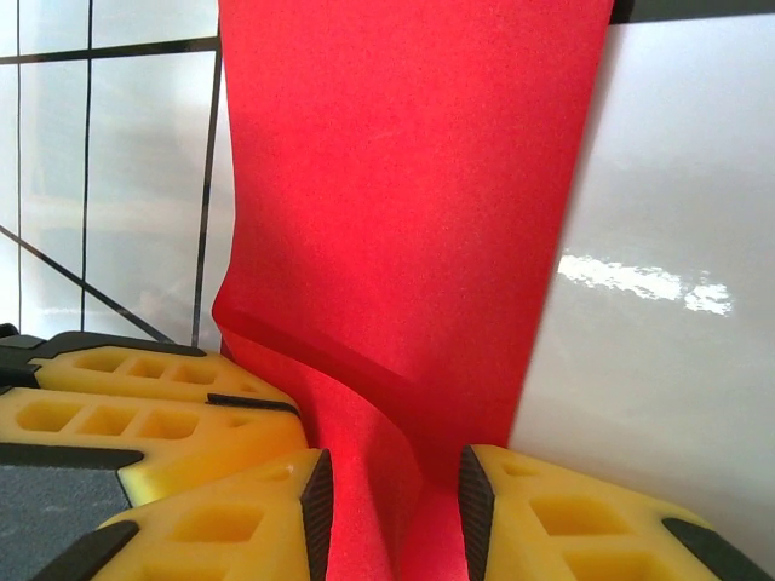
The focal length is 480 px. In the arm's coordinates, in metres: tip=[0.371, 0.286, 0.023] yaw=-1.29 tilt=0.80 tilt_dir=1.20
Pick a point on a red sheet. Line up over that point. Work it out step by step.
Red sheet: pixel (407, 132)
Spot straight below the gripper: (427, 457)
Gap right in the picture: about -0.001 m
Gap up in the picture: about 0.068 m
Picture right, in the arm's axes = (cos(yaw), sin(yaw)) = (cos(-1.29), sin(-1.29)) = (0.277, -0.961)
Picture up, in the arm's axes = (-sin(yaw), cos(yaw)) = (0.961, 0.277)
Move = gap right * picture right + gap up * picture up = -0.001 * (0.277, -0.961) + 0.068 * (0.961, 0.277) = (0.065, 0.020) m
Target = tip + move = (0.371, 0.286) + (0.065, 0.020) = (0.436, 0.306) m
Distance to move = sqrt(0.065^2 + 0.020^2) = 0.068 m
Lined up already (within 0.02 m)? 0.068 >= 0.02, so no
